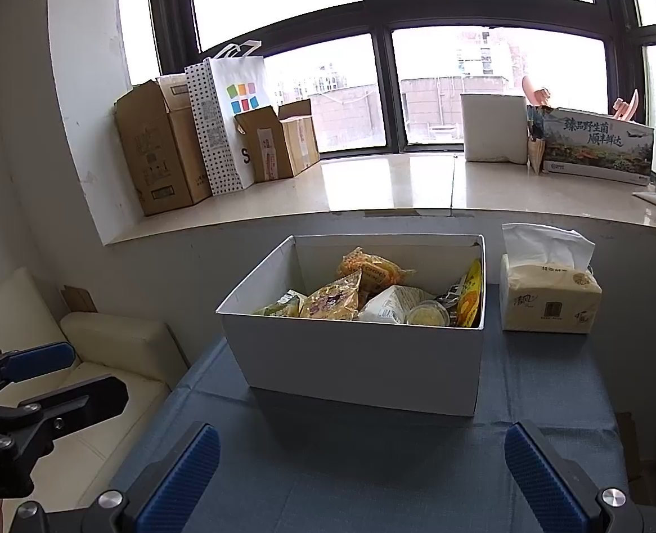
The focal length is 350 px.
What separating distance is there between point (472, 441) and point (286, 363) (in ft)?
0.716

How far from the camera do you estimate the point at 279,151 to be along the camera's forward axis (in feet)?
2.979

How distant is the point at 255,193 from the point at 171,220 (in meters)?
0.230

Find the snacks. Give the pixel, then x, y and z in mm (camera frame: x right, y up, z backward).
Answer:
(334, 299), at (8, -39, -407)

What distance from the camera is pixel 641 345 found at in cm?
45.5

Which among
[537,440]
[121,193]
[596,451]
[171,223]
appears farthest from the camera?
[121,193]

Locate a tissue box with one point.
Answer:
[548, 300]

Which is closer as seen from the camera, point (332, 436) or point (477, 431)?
point (477, 431)

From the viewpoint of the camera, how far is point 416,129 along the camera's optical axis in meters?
1.005

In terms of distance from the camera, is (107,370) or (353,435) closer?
(353,435)

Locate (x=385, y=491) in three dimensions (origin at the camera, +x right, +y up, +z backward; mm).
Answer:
(51, -205, -266)

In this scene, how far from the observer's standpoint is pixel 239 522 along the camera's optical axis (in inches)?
10.17

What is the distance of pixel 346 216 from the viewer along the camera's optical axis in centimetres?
58.0

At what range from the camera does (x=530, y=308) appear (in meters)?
0.392

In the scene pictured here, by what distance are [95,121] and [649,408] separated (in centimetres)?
165.3

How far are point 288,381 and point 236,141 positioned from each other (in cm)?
73.2

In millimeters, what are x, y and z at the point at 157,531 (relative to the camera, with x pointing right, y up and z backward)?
(-44, -60, -57)

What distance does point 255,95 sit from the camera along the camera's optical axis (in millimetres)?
987

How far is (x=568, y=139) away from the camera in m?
0.611
